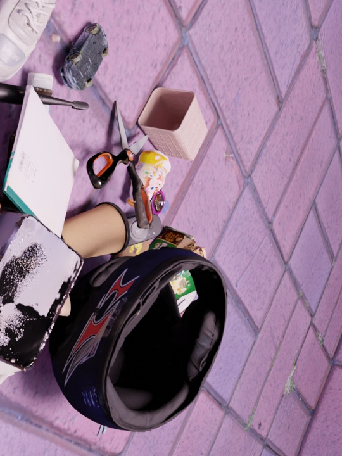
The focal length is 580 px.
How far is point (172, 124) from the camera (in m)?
1.047
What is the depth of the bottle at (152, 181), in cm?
107.3
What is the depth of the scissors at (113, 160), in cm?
97.4
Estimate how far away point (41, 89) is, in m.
0.814
